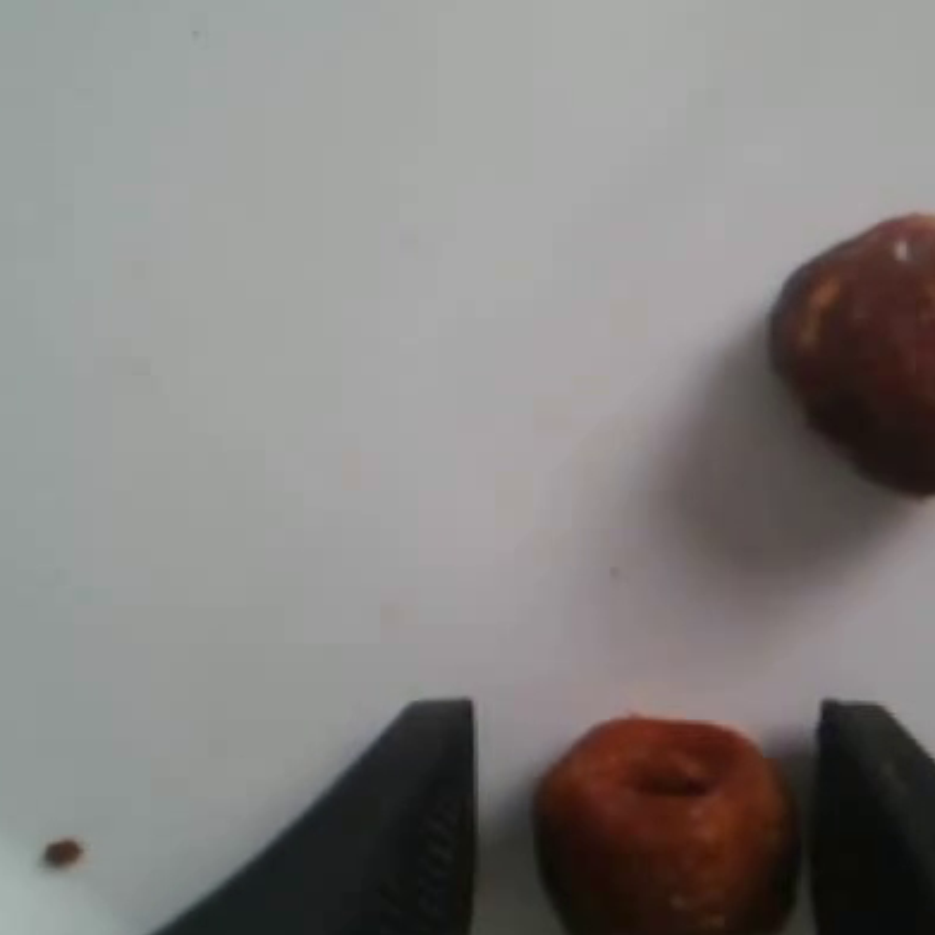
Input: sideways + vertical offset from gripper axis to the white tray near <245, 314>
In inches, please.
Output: Move the gripper 1.7 in left and 1.7 in up.
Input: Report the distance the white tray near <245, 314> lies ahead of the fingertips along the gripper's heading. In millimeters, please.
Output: Roughly 23 mm.
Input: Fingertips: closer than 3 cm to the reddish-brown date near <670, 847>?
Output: yes
